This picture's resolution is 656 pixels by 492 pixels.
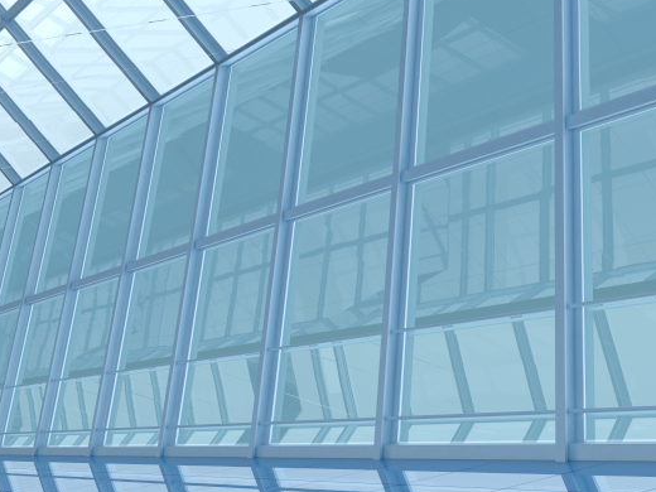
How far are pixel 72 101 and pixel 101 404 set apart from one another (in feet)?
12.7

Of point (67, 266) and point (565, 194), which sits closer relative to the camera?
point (565, 194)

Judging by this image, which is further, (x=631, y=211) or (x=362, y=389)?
(x=631, y=211)

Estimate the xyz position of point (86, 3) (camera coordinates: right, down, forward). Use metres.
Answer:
(-1.99, -1.96, 8.52)

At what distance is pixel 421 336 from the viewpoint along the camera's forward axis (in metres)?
45.3

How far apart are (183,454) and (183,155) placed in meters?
28.2

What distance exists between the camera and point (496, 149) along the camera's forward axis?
340 inches

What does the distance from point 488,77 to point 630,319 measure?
12.9 meters

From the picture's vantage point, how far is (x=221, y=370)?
36721 mm

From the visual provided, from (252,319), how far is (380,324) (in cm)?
694

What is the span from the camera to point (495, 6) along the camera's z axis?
2070 inches

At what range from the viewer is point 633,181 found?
54395 millimetres

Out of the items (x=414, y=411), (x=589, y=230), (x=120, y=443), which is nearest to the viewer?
(x=120, y=443)

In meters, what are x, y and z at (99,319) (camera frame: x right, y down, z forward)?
(-7.15, 2.21, 34.48)

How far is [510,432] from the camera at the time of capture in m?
47.9

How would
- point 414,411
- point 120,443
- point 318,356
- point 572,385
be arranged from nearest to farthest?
1. point 572,385
2. point 120,443
3. point 318,356
4. point 414,411

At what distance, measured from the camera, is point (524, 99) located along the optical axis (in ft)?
171

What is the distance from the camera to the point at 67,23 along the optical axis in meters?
9.00

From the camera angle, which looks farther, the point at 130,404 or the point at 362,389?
the point at 362,389

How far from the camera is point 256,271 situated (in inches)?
1548

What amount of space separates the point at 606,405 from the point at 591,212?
8.65 meters

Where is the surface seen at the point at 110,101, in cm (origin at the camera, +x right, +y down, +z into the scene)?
(-283, -185, 1379)

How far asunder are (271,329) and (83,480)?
224cm
